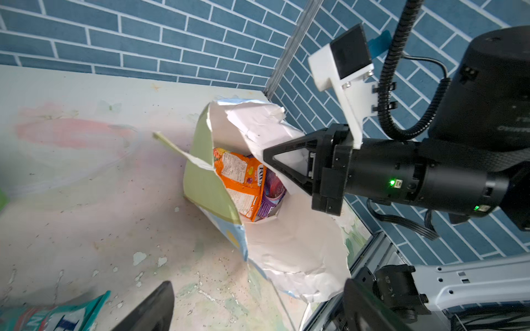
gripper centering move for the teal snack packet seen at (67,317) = 208 millimetres left / 129 millimetres down
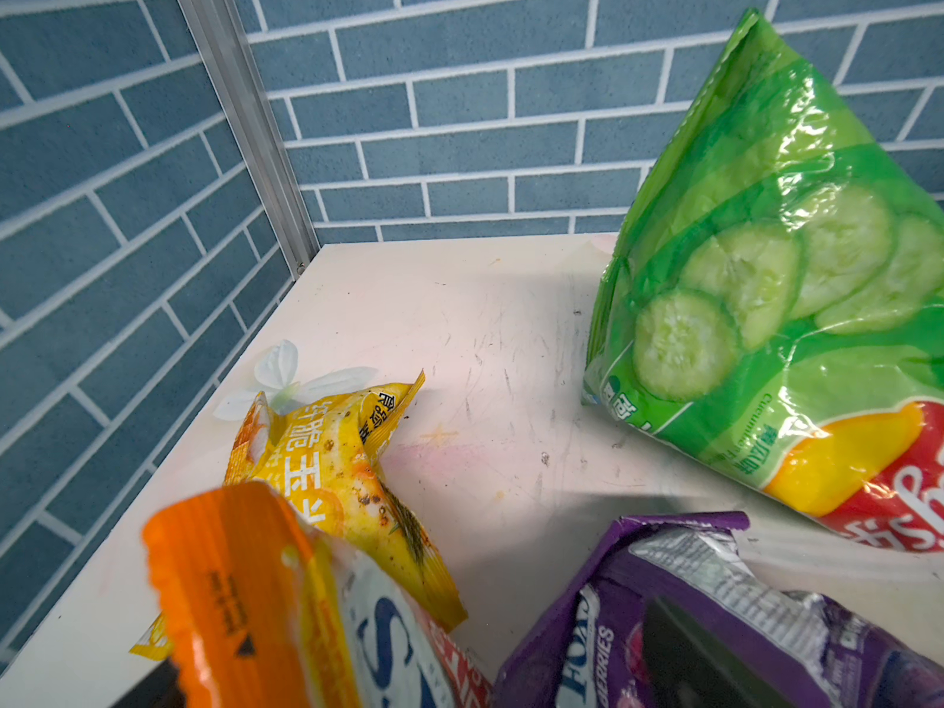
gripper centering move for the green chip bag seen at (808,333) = 125 millimetres right / 40 millimetres up
